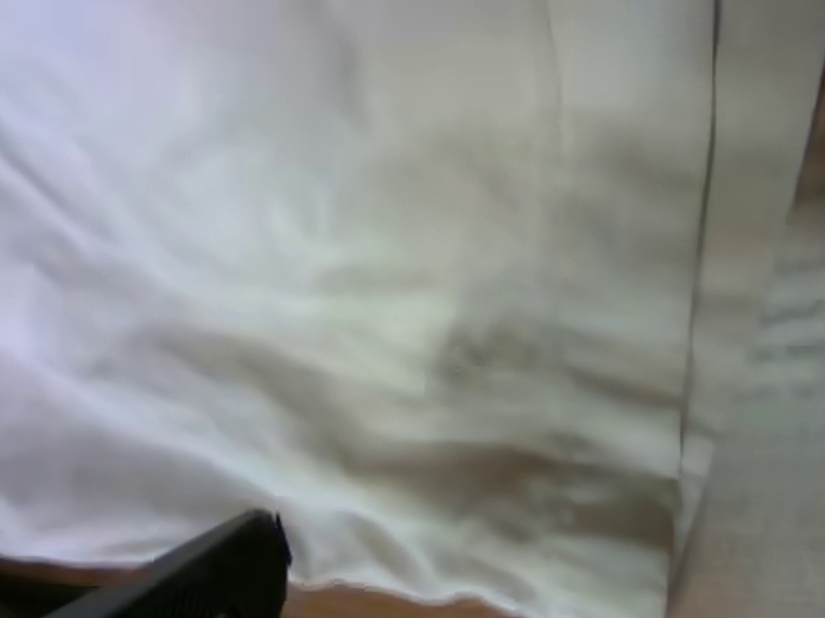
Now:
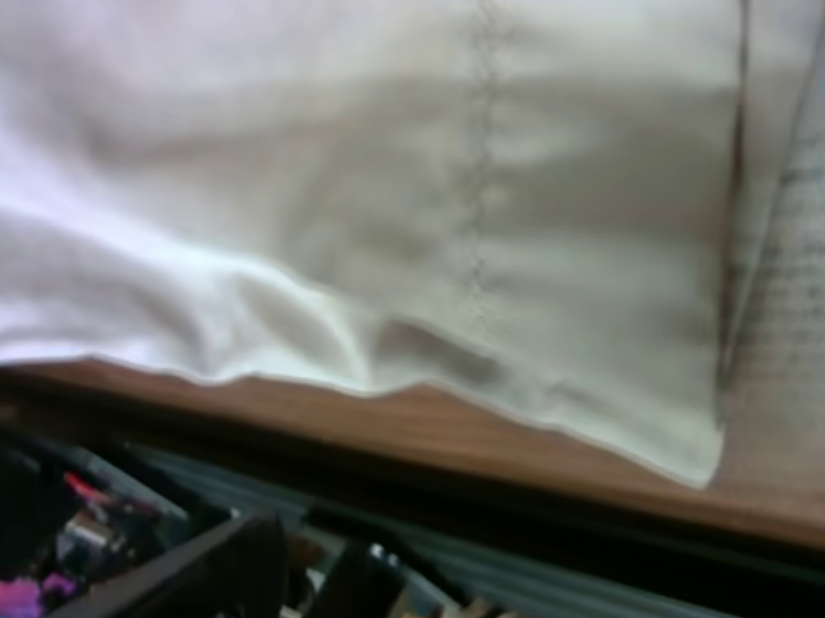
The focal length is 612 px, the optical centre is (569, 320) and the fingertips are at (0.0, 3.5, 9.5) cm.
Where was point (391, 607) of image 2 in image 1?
out of view
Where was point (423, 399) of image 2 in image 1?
[471, 610]
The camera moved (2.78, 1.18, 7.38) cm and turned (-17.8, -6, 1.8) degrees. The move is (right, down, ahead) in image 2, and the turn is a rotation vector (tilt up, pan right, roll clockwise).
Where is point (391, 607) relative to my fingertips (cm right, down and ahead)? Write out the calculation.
Match in image 1: out of view, so can't triangulate
Depth ≈ 20.3 cm
Right of the camera = (x - centre x) * depth / focal length = (391 - 569) * 20.3 / 612 = -5.9 cm
Down from the camera = (y - centre y) * depth / focal length = (607 - 320) * 20.3 / 612 = 9.5 cm
From the fingertips = (right, down, depth) - fingertips = (-5.9, 9.5, 20.3) - (0.0, 3.5, 9.5) = (-5.9, 6.0, 10.8) cm
Between the fingers? no
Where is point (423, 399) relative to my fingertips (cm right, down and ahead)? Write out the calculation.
Match in image 1: (471, 610)
Lens distortion: small
With the camera's turn undone = (471, 610) rotated by (17.8, 6, -1.8) degrees = (547, 401)
Disparity in x = 547 - 423 = 124 px
Pixels from centre = 547 - 569 = -22 px
Depth = (focal length * move right - pixels from centre * move ahead) / disparity = (612 * 2.78 - (-22) * 7.38) / 124 = (1701.36 - (-162.36)) / 124 = 1863.72 / 124 = 15.0 cm
Right of the camera = (x - centre x) * depth / focal length = (423 - 569) * 15.0 / 612 = -3.6 cm
Down from the camera = (y - centre y) * depth / focal length = (399 - 320) * 15.0 / 612 = 1.9 cm
From the fingertips = (right, down, depth) - fingertips = (-3.6, 1.9, 15.0) - (0.0, 3.5, 9.5) = (-3.6, -1.6, 5.5) cm
Between the fingers? no
